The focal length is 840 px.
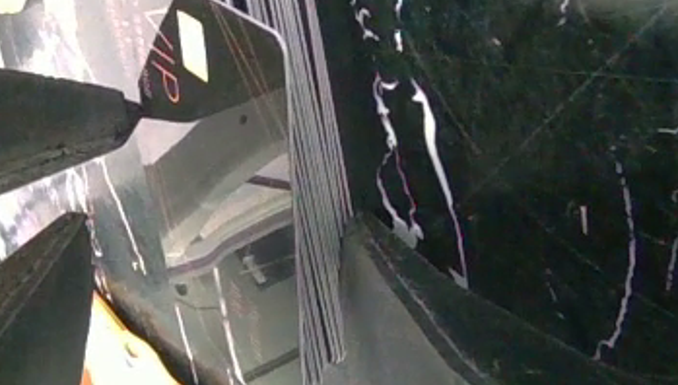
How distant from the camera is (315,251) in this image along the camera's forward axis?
0.511ft

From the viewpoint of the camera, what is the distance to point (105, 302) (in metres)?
0.331

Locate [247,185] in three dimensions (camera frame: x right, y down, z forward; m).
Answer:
(-0.017, -0.001, 0.154)

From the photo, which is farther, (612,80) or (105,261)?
(105,261)

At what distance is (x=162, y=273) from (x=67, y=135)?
0.362ft

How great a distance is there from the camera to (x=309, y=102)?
0.453 ft

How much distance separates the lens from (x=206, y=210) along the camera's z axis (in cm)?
17.0

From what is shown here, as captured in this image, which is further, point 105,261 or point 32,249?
point 105,261

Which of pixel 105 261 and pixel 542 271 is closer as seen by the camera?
pixel 542 271

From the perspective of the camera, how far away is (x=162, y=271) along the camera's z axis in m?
0.262

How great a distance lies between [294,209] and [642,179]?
0.065 meters

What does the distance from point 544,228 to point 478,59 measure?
0.024 meters

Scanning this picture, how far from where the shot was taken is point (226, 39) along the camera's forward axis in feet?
0.441

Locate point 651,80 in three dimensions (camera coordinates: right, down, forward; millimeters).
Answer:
(33, -12, 94)

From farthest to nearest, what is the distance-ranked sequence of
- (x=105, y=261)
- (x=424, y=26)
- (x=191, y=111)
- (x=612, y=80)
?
(x=105, y=261), (x=191, y=111), (x=424, y=26), (x=612, y=80)

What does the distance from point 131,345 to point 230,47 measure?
0.192 m

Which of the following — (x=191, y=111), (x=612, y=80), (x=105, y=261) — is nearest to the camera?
(x=612, y=80)

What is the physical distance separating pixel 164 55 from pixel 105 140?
0.023m

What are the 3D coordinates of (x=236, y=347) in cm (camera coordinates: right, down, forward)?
(-2.7, 4.0, 22.2)

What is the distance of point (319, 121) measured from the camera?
0.142 m

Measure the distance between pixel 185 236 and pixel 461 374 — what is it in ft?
0.357

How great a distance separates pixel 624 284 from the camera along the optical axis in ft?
0.357

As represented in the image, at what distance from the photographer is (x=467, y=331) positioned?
0.095 m
